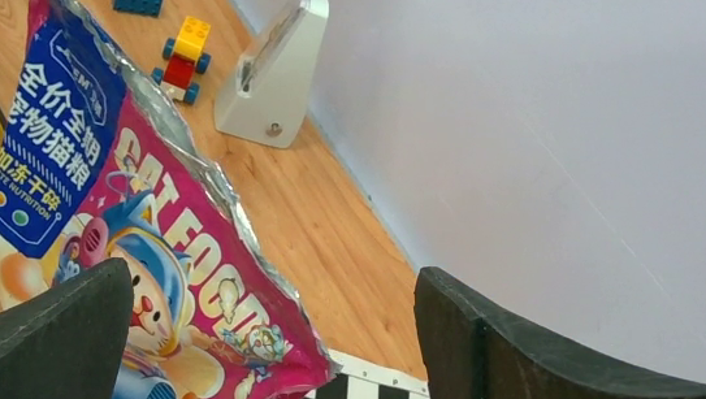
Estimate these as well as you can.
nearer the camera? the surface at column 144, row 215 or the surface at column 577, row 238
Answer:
surface at column 144, row 215
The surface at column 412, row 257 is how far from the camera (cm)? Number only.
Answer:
75.7
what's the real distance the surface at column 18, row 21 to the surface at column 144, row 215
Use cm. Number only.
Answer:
50.2
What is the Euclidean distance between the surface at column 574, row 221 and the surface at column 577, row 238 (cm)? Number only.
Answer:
1.8
